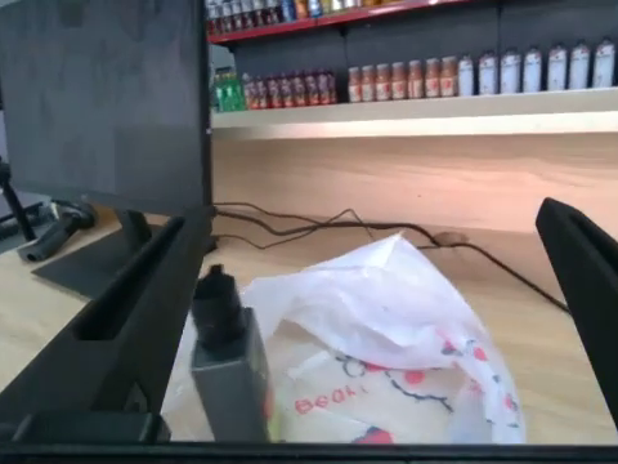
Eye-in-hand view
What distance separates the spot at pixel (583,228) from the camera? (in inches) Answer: 4.0 inches.
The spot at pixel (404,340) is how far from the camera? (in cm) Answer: 32.5 centimeters.
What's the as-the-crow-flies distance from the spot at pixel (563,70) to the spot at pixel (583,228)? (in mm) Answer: 1845 millimeters.
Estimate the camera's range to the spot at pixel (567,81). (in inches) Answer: 62.6 inches.
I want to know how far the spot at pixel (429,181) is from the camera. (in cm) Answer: 55.8 centimeters.
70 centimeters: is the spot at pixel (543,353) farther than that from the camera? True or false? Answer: False.
